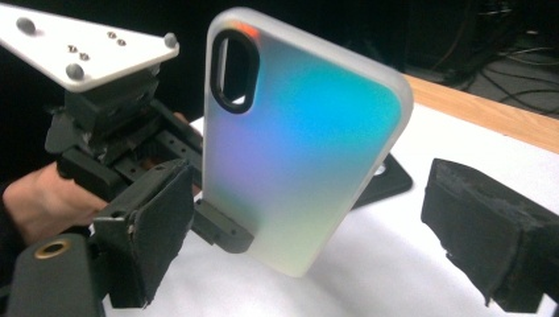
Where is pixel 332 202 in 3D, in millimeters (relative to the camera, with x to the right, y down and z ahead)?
(24, 20, 126)

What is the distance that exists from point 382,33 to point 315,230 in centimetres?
154.4

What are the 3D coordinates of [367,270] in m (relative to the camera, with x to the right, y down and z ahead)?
(0.085, 0.107, 0.274)

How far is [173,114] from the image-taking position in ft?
0.678

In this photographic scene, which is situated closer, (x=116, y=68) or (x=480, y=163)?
(x=116, y=68)

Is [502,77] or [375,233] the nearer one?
[375,233]

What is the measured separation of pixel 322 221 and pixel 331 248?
0.178 metres

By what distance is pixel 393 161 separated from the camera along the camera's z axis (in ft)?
1.166

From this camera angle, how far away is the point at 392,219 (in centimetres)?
30.9

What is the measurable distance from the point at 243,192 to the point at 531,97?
174.5 centimetres

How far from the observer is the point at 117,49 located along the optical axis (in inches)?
5.80

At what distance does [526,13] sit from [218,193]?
221.0 centimetres

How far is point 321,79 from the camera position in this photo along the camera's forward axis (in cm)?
9.5

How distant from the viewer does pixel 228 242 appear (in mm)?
167

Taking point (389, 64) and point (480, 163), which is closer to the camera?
point (480, 163)

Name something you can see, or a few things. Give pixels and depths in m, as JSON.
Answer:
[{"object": "case", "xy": [301, 141], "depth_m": 0.113}]

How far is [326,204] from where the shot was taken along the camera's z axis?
12.8cm

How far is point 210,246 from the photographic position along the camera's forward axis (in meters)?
0.330
